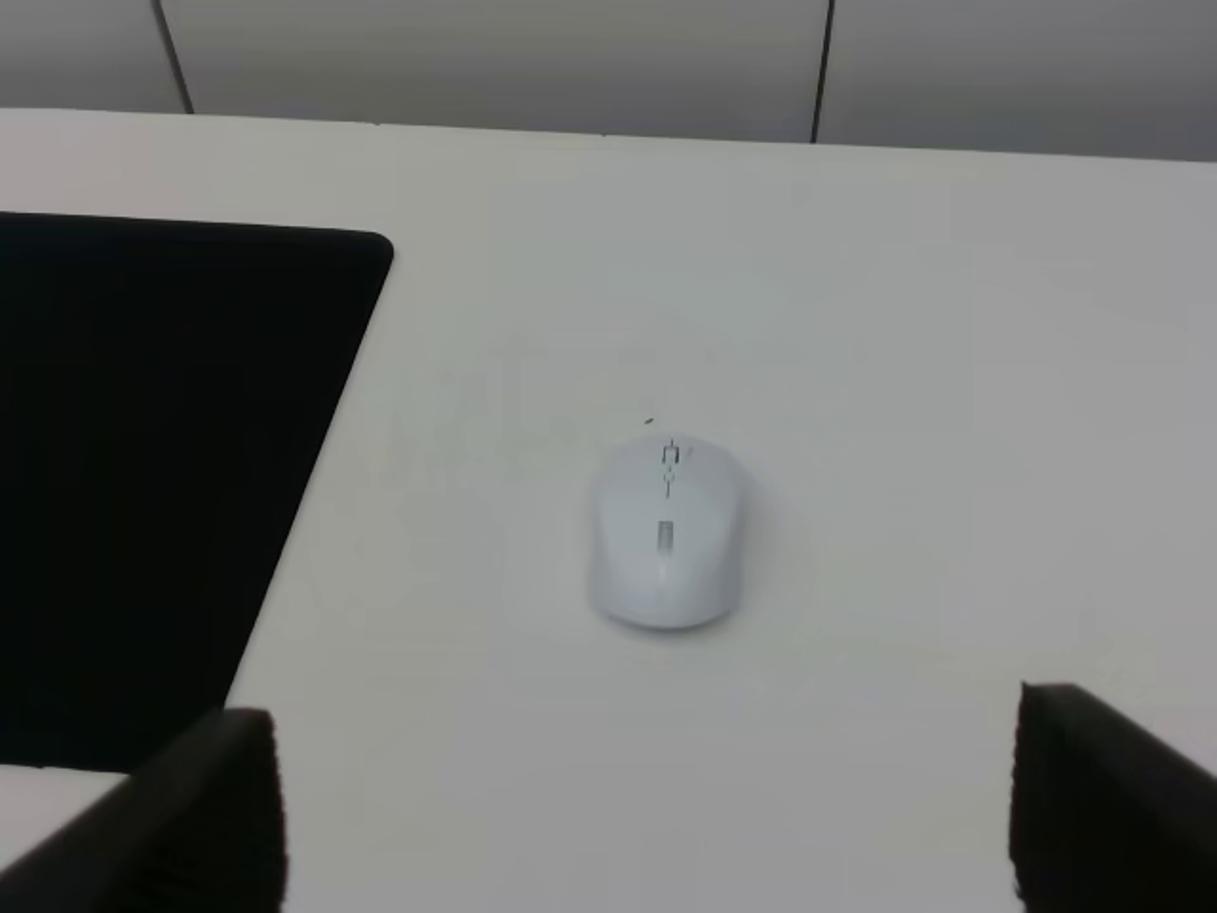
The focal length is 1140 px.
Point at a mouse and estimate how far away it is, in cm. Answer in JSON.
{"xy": [666, 493], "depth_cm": 45.6}
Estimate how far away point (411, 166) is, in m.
0.661
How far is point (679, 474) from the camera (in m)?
0.465
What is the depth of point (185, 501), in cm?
49.4
